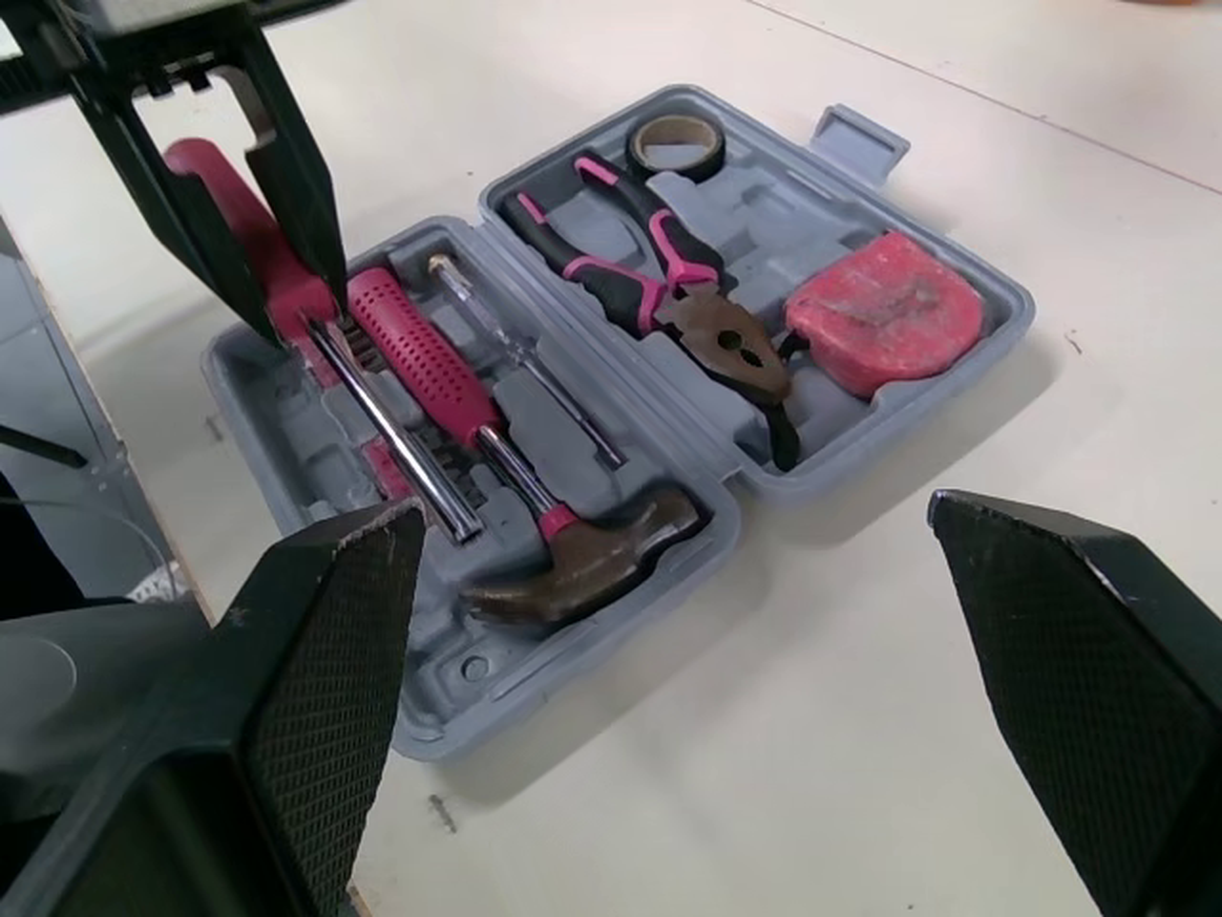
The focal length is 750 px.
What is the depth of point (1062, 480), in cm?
24.0
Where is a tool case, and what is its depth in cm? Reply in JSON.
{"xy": [787, 209], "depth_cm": 30.4}
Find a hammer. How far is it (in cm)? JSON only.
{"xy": [600, 562], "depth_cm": 22.2}
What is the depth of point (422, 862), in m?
0.20
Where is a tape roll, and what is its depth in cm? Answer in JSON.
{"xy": [684, 144], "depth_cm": 34.3}
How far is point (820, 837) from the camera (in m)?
0.19
